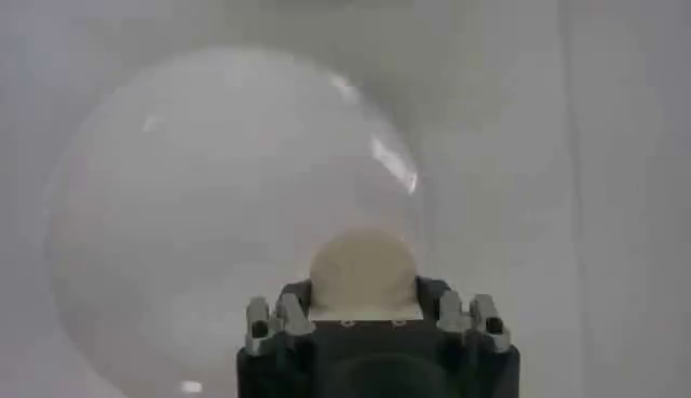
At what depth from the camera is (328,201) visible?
0.337 meters

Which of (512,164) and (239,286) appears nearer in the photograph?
(239,286)

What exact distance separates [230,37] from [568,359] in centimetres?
49.9

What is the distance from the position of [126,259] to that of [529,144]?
426mm

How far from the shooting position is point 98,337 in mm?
276

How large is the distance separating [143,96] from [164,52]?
58 mm

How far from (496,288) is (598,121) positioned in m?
0.220

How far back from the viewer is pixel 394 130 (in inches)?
14.37

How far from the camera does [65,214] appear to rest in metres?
0.268

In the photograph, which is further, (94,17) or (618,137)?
(618,137)

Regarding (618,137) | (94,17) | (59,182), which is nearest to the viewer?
(59,182)

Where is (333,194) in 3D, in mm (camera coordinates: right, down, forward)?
(-14, -9, 338)

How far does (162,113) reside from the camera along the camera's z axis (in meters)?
0.292

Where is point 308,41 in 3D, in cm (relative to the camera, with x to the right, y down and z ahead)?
(-4.0, -16.1, 35.0)

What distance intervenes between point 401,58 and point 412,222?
0.570ft

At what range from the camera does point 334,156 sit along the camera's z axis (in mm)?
337

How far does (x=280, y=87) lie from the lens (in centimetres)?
31.7

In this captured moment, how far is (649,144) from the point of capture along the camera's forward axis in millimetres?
342

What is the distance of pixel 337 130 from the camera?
0.333 meters

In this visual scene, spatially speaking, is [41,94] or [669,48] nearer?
[41,94]

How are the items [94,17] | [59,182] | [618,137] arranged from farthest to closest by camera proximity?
[618,137] > [94,17] > [59,182]

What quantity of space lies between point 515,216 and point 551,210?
5.1 cm

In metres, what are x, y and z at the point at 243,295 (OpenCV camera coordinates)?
(-0.093, 0.081, 0.311)
